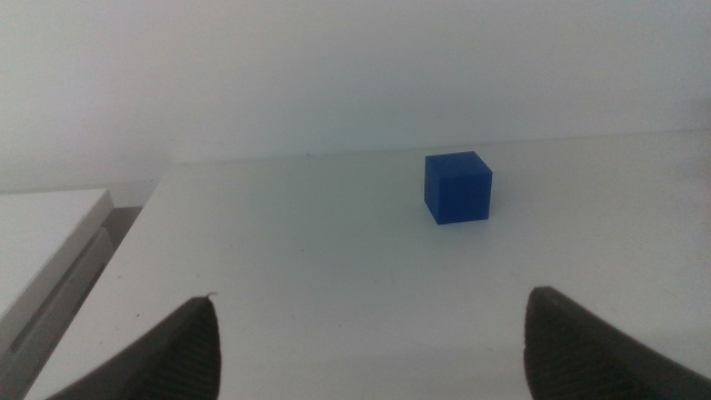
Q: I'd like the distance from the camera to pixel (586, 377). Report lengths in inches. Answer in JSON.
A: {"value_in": 3.6}
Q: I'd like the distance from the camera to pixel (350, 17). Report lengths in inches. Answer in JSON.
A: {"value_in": 21.7}
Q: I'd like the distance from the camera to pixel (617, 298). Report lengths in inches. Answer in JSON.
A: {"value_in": 14.7}
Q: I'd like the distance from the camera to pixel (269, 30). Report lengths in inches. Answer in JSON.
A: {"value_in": 21.8}
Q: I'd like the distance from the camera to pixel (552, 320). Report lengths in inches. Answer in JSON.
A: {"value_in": 4.1}
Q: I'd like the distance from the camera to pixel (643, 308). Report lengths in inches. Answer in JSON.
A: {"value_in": 14.3}
